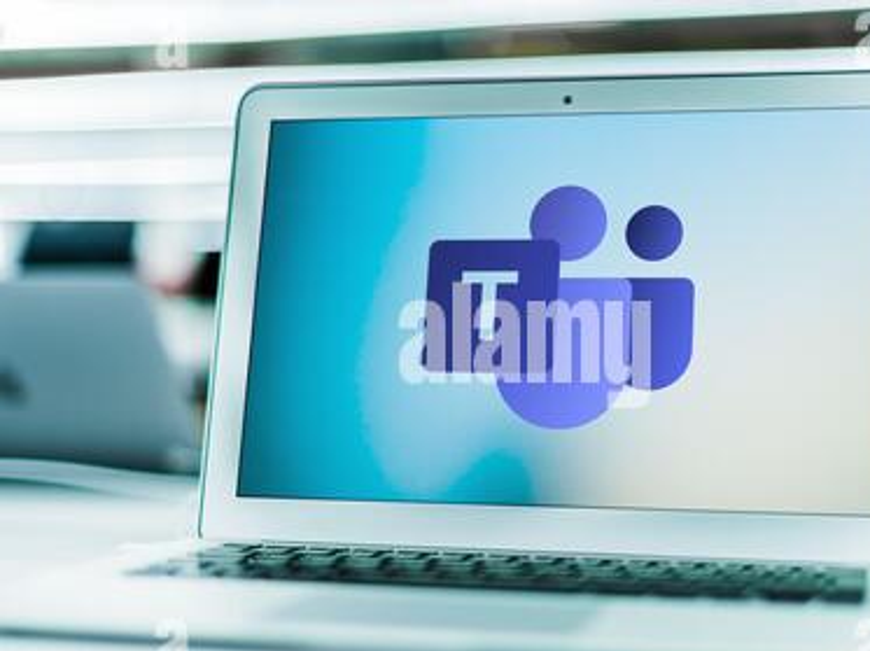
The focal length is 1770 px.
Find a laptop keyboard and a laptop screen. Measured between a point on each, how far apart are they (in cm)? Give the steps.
Laptop keyboard: pixel (521, 572), depth ≈ 72.0 cm
Laptop screen: pixel (574, 313), depth ≈ 76.0 cm
Difference in the image plane ≈ 10.9 cm
Depth difference = 76.0 - 72.0 = 4.0 cm
Distance = sqrt(difference in the image plane^2 + depth difference^2) = sqrt(10.9^2 + 4.0^2) = 11.6 cm
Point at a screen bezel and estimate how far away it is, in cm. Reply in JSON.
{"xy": [563, 519], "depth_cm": 73.8}
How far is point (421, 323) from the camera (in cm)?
77.4
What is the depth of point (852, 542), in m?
0.72
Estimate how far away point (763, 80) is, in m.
0.77
